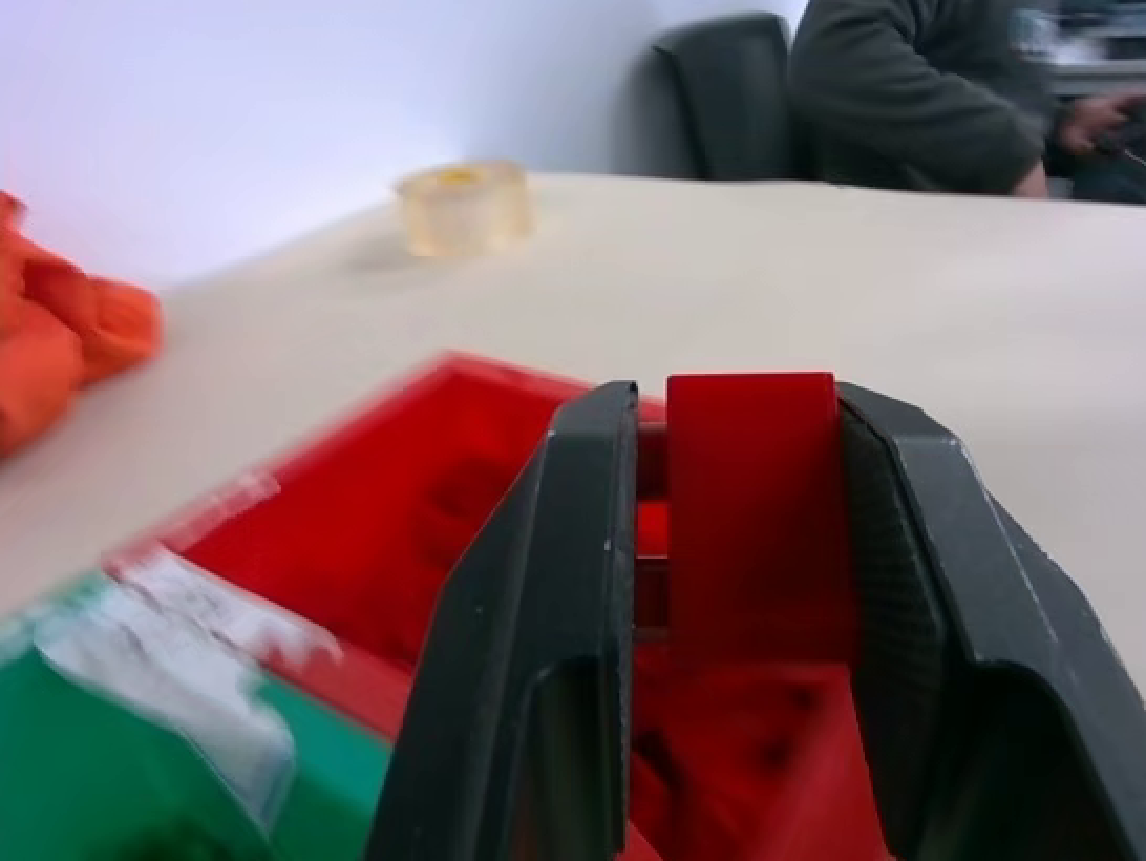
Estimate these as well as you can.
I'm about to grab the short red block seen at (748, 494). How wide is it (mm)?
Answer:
18 millimetres
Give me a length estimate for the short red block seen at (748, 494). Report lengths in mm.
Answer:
30 millimetres
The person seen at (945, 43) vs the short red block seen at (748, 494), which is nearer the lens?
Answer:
the short red block
